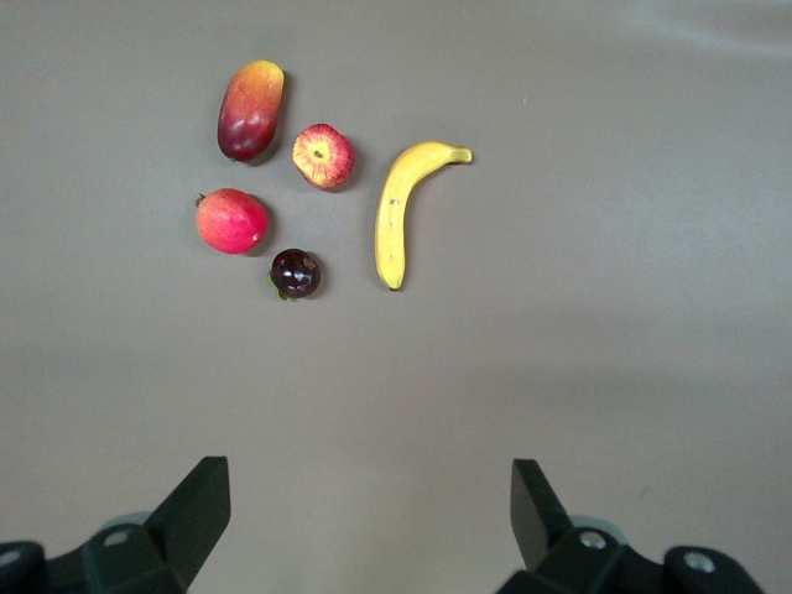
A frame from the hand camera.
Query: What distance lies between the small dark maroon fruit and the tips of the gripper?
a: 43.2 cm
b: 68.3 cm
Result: a
